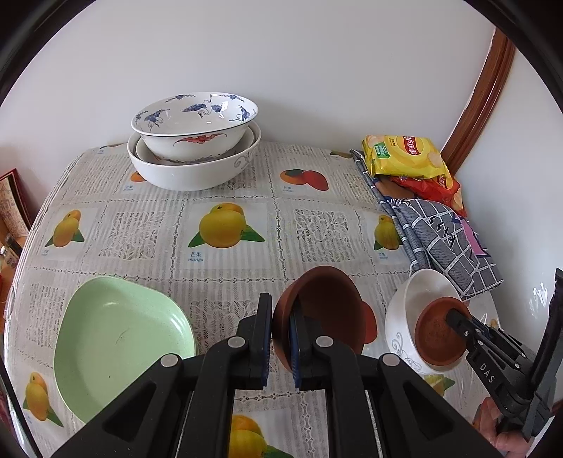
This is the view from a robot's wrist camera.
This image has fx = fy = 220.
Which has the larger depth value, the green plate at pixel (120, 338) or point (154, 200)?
point (154, 200)

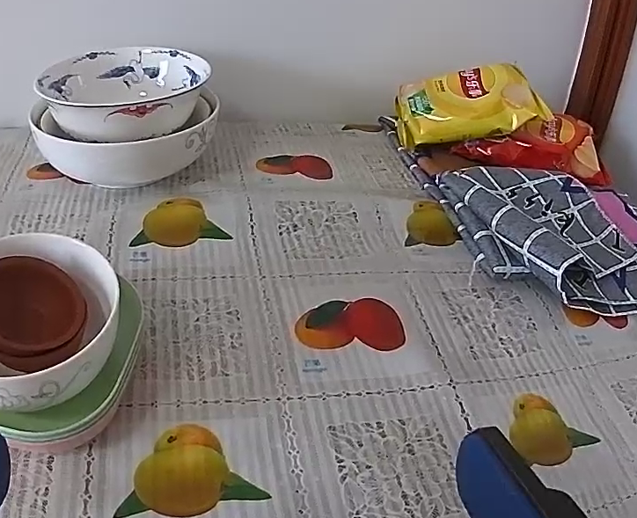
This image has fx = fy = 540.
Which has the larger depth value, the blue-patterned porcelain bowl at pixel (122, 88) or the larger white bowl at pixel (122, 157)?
blue-patterned porcelain bowl

